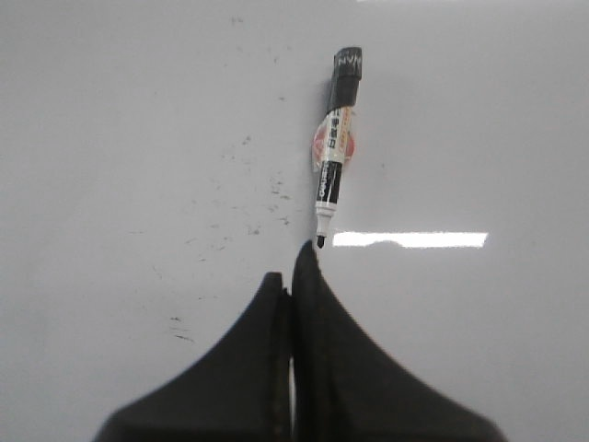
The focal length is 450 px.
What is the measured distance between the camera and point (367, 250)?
0.321 metres

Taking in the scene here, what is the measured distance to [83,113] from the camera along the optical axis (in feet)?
1.117

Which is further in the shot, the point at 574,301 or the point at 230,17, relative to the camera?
the point at 230,17

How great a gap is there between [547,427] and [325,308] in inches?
11.29

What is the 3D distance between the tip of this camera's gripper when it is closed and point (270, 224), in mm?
211

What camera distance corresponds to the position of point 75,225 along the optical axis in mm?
330

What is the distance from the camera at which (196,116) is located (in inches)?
13.31

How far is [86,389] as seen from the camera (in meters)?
0.312

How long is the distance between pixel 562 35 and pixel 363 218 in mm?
201

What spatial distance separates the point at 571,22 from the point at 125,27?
1.094 feet

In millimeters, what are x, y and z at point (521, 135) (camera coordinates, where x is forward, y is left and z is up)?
(331, -164, 48)

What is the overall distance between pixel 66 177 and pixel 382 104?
0.238m

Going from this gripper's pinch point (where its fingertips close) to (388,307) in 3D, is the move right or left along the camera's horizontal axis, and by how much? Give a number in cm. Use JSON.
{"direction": "right", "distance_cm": 6.5}

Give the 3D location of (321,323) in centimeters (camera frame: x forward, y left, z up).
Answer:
(8.6, -0.5, -2.3)

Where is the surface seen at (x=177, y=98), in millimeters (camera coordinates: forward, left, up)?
(340, 88, 78)

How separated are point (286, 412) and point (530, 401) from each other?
10.40 inches

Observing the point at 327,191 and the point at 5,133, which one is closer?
the point at 327,191

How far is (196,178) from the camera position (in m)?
0.332

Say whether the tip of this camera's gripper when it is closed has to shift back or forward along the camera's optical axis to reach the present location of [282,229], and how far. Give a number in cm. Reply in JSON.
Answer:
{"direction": "forward", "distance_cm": 20.9}

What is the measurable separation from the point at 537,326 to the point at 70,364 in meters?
0.319

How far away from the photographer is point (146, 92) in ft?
1.119

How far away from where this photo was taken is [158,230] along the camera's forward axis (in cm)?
32.7

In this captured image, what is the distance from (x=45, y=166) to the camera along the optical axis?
0.336 metres

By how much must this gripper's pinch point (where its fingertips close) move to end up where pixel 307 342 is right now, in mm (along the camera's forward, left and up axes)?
(-29, -3, 6)
